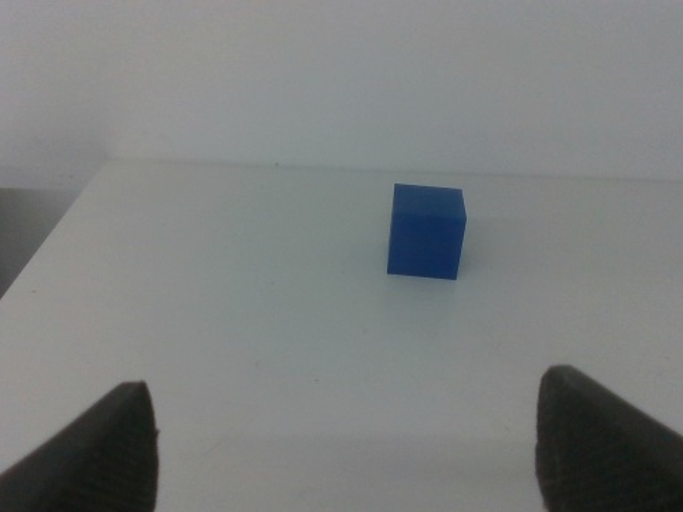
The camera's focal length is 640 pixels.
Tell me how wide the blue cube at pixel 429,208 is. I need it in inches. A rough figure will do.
2 in
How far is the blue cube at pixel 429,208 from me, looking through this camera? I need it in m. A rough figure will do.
0.45 m
